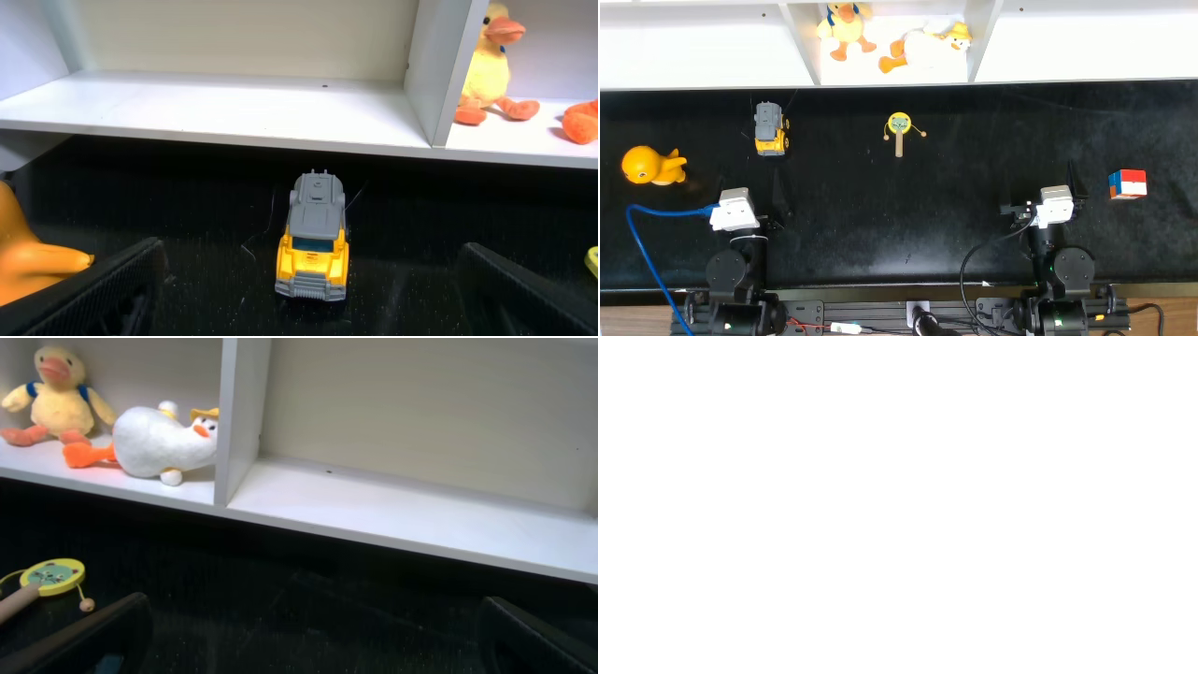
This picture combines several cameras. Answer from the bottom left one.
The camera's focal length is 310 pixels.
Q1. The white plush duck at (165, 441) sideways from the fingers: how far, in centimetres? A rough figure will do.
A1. 14 to the left

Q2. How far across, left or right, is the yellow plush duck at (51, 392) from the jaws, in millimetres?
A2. 309 to the left

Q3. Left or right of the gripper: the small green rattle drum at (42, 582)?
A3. left

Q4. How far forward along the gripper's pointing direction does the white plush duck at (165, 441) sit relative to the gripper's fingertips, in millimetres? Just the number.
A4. 232

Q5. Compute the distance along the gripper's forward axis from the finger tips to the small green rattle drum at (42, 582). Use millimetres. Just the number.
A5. 139

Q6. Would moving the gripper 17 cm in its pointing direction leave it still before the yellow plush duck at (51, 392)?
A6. Yes

